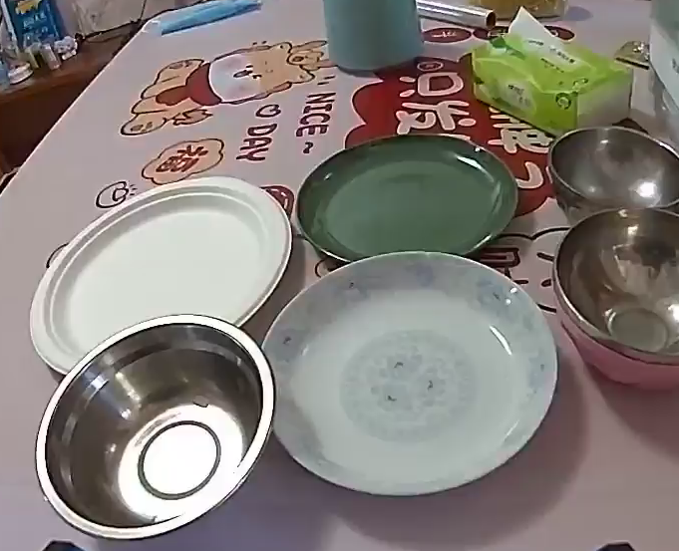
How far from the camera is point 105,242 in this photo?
531 mm

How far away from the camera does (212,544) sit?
31.2 centimetres

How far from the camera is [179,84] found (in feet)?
2.534

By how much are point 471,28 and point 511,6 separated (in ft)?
0.223

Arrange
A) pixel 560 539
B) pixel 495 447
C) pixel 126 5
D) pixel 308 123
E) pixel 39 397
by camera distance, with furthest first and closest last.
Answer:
pixel 126 5 → pixel 308 123 → pixel 39 397 → pixel 495 447 → pixel 560 539

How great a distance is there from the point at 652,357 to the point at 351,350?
189mm

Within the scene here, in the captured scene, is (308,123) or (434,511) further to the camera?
(308,123)

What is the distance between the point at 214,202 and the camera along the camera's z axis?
0.533m

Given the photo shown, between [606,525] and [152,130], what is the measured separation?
624 millimetres

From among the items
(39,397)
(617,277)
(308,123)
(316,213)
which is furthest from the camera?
(308,123)

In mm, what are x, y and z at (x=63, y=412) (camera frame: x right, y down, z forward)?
(-172, 80, 345)

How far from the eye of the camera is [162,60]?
2.811ft

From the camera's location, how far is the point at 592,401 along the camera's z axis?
0.338m

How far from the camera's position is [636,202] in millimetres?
414

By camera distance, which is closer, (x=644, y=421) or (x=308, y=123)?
(x=644, y=421)

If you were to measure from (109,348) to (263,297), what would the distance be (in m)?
0.113

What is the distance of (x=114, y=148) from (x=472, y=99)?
40.5cm

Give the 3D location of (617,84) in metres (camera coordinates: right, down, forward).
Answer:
(0.257, -0.188, 0.514)

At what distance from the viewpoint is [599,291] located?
350 millimetres

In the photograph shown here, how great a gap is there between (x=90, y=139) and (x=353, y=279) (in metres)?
0.476

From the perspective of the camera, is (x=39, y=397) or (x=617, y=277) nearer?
(x=617, y=277)

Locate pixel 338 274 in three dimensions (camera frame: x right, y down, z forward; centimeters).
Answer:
(-0.1, -0.1, 40.7)

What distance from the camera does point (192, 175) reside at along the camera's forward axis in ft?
1.948
